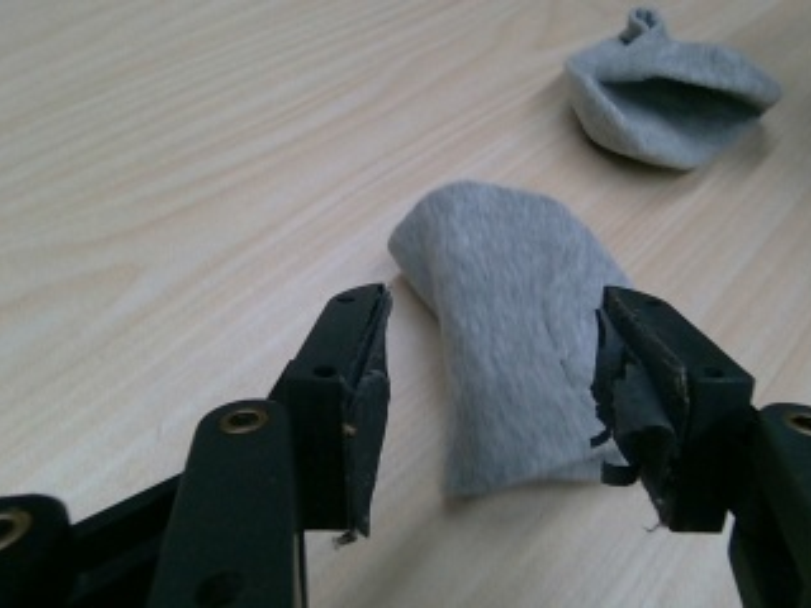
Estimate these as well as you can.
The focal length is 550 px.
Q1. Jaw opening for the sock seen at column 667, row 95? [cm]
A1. 7.5 centimetres.

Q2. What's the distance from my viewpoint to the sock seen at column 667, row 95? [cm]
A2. 22.8 centimetres.

